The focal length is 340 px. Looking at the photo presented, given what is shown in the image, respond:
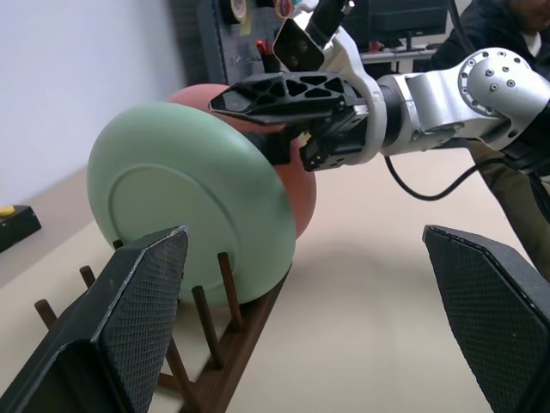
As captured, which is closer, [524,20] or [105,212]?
[105,212]

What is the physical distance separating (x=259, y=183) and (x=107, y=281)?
171 millimetres

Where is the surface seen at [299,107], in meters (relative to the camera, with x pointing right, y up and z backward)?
(0.014, 0.061, -0.203)

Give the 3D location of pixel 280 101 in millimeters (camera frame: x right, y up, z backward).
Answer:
(3, 63, -198)

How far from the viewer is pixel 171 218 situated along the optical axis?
25.4cm

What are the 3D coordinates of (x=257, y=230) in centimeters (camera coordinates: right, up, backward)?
(-1.3, -1.5, -24.4)

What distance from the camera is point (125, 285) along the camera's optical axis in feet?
0.214

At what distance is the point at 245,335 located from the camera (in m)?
0.281

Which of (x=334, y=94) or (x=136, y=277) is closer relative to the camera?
(x=136, y=277)

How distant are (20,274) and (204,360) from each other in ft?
1.013

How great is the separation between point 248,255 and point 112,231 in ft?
0.399

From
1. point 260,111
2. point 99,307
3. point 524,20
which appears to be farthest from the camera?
point 524,20

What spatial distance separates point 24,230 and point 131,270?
22.43 inches

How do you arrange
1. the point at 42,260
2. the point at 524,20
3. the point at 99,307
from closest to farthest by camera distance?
the point at 99,307
the point at 42,260
the point at 524,20

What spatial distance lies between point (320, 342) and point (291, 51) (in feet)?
0.793

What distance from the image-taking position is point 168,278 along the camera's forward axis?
0.282 ft

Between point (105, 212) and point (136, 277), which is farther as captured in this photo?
point (105, 212)

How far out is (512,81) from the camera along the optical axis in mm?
240

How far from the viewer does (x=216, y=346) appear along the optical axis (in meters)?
0.263

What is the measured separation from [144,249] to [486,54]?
284 millimetres

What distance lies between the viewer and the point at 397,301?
319mm

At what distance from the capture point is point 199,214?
243mm

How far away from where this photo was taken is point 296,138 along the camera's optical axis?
0.885ft
